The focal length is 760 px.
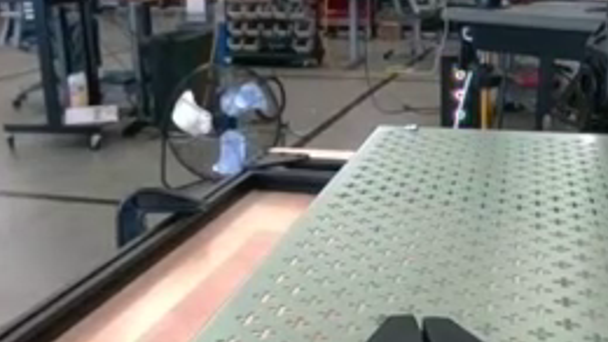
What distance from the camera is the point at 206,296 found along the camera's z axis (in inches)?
18.45

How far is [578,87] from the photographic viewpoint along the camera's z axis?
2.257ft

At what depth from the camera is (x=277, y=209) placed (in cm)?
58.9

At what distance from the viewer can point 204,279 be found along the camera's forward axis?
0.488 meters

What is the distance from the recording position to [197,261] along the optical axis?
1.688 ft

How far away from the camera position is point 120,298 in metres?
0.472

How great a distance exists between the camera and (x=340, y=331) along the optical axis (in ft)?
0.638

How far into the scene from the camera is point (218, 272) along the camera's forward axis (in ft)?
1.632
